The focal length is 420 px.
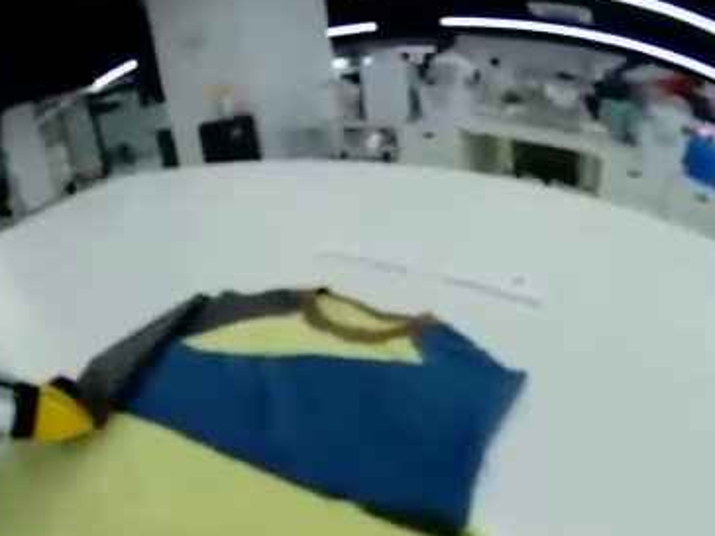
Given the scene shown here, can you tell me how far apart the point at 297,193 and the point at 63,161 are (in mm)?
5040

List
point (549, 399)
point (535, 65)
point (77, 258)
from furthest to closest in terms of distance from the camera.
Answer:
point (535, 65) > point (77, 258) > point (549, 399)

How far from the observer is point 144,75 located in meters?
2.546

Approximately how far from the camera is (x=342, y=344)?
35.6 centimetres

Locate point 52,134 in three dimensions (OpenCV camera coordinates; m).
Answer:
(-3.695, -2.008, 4.061)

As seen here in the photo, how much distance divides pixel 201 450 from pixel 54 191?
215.19 inches

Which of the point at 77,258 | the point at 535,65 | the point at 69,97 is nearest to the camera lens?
the point at 77,258

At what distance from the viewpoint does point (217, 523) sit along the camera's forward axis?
196 millimetres

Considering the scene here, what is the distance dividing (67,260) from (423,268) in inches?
26.47

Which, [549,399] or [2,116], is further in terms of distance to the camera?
[2,116]

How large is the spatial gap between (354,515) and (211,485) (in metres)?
0.095

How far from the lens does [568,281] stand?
1.561ft

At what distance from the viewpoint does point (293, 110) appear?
2605mm

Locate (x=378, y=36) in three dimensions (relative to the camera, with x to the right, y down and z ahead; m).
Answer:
(0.432, -3.294, 5.162)

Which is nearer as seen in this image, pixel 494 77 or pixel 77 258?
pixel 77 258

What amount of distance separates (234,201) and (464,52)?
534.5 centimetres

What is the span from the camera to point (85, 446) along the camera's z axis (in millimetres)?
245

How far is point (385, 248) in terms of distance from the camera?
0.567 meters

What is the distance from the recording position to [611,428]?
25.9 cm

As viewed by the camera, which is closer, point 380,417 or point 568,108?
point 380,417

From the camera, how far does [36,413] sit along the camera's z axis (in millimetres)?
206

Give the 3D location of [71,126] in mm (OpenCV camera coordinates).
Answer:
(-3514, -2118, 4253)

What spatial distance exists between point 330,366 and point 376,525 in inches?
5.85
